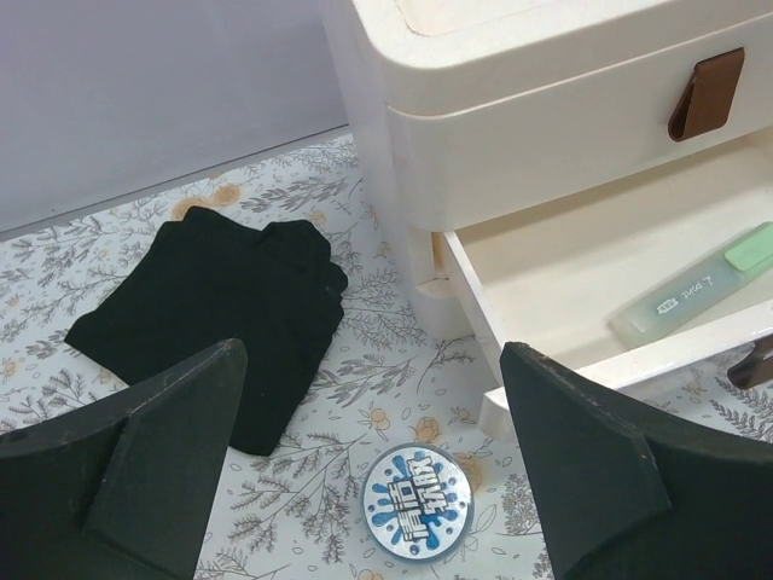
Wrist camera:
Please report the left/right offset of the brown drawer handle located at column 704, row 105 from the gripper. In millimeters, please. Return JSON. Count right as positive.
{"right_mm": 142}

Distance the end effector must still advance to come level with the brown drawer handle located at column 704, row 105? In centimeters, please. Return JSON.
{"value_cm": 11.1}

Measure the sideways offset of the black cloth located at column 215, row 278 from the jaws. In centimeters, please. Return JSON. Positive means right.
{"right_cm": -14.1}

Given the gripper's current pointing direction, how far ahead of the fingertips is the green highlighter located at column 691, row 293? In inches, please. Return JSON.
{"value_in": 3.5}

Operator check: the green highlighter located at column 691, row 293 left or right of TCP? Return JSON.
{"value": "right"}

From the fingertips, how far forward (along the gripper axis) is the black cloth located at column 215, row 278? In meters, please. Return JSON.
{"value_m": 0.192}

